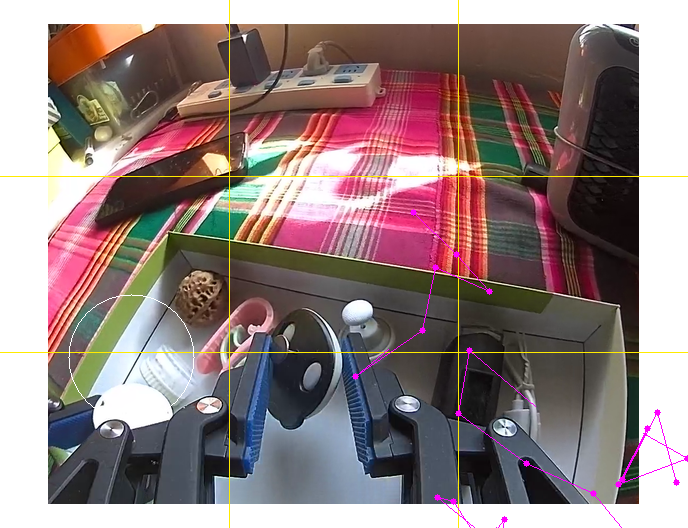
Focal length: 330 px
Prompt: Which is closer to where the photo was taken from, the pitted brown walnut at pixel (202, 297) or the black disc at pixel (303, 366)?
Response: The black disc.

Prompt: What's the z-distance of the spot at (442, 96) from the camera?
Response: 30.5 cm.

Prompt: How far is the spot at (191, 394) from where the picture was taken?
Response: 14.3 cm.

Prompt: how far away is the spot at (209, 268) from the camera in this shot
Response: 18.8 cm.

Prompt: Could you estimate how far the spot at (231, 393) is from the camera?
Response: 8.4 cm.

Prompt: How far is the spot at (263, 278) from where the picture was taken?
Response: 17.5 cm.

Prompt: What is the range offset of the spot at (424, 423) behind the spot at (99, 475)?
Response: 3.0 cm.

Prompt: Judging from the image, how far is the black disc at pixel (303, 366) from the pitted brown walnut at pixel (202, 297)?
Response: 7.7 cm.

